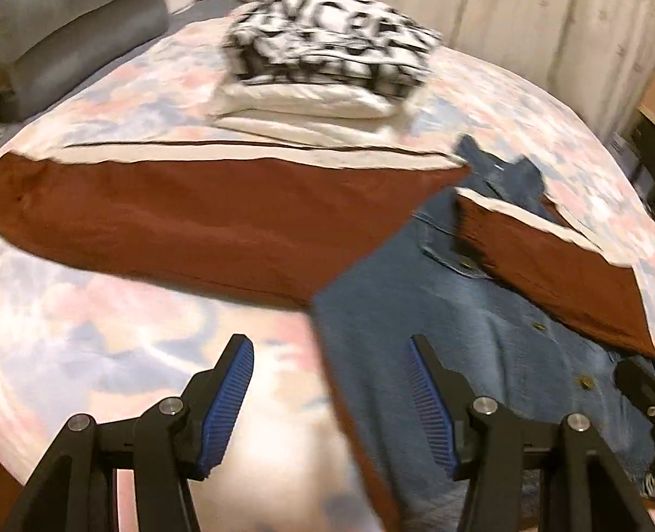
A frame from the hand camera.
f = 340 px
Q: Tell me how far into the scene the spot at (336, 217) sits, measured from the camera. (in meters) Just the number.
A: 0.370
Q: What's the depth to the spot at (429, 45) in meters? Just the number.
A: 0.406
Q: How far does the camera sit from the spot at (599, 190) in meters? Just the number.
A: 0.630
Q: Estimate the distance between the camera and the spot at (533, 75). (in meters) Just the number.
A: 1.166
Q: Depth check: which is nearer the camera, the spot at (88, 295) or the spot at (226, 168)?
A: spot at (88, 295)
Q: Quick sanity check: the spot at (171, 103) more than 0.2 meters out from the camera?
A: yes
